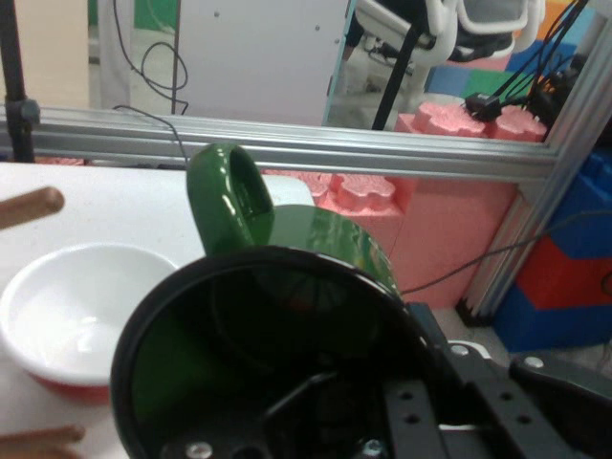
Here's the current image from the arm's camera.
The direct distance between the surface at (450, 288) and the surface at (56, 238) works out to 106 cm.
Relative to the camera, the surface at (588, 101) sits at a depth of 109 cm.
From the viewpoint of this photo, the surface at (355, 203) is 119 cm away.
